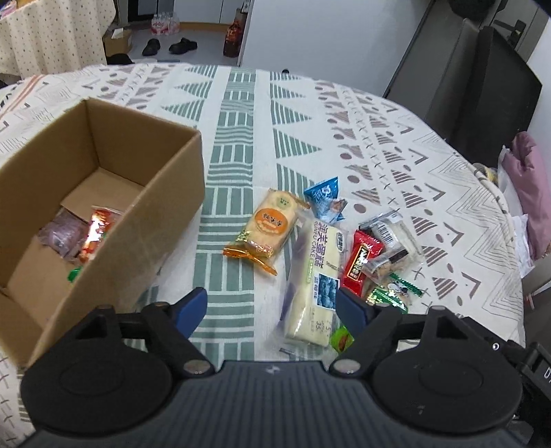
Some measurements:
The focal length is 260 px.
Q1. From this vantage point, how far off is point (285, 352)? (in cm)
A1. 19.4 cm.

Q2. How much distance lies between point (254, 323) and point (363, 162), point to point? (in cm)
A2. 28.5 cm.

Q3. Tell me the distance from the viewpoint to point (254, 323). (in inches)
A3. 8.0 in.

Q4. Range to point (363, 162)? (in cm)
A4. 36.3 cm.

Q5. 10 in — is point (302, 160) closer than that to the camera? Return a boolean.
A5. False

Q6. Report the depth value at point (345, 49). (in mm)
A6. 1151 mm.

